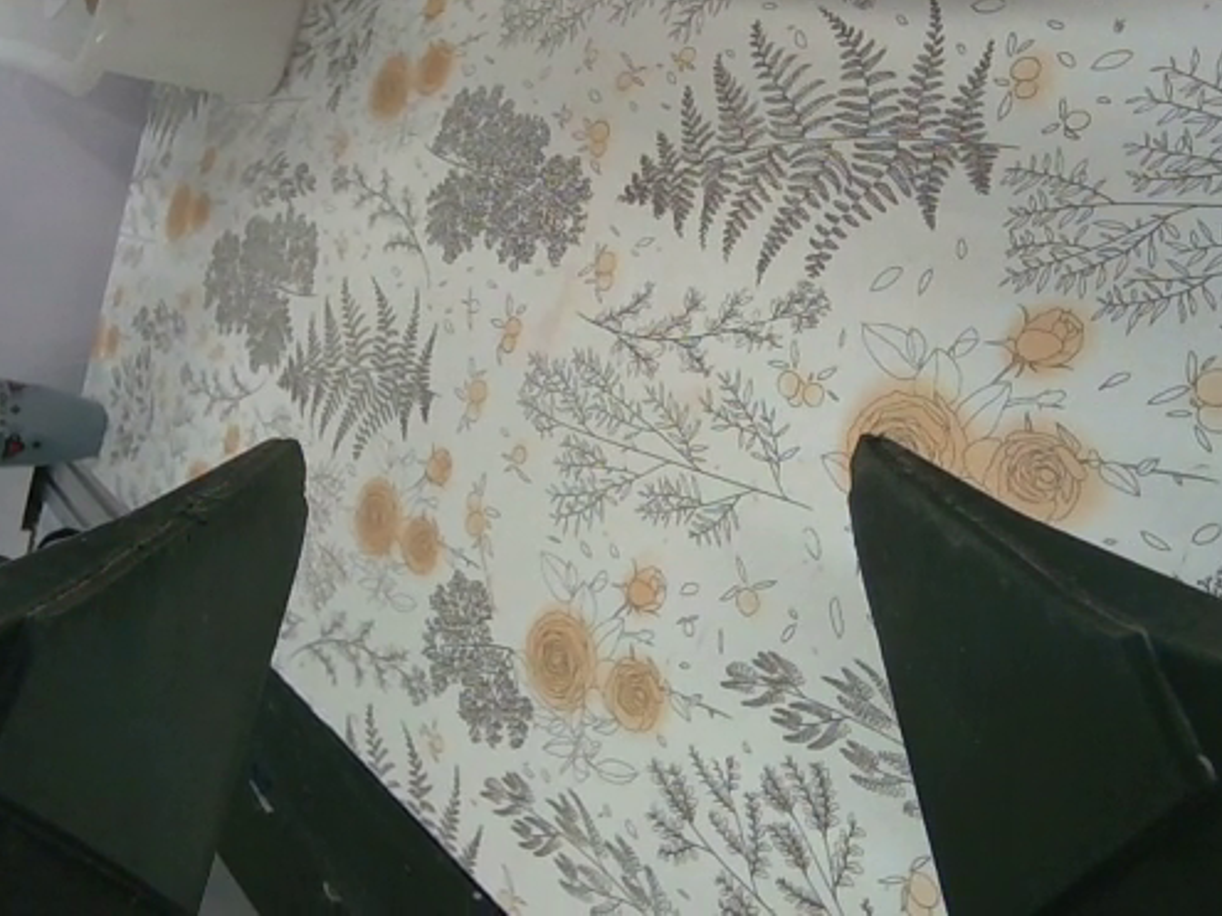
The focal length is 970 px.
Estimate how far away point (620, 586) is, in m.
0.378
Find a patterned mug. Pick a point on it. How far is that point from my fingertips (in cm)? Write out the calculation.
Where the fingertips would meet: at (576, 459), depth ≈ 14.9 cm
Patterned mug: at (23, 423), depth ≈ 73.3 cm
Ahead = object depth − fingertip depth = 73.3 − 14.9 = 58.4 cm
Right of the fingertips ≈ -42.7 cm
Down from the fingertips ≈ 4.9 cm
Distance = √(ahead² + right² + down²) = √(58.4² + (-42.7)² + 4.9²) = 72.5 cm
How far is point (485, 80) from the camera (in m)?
0.485
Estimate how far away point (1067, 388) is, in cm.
27.3
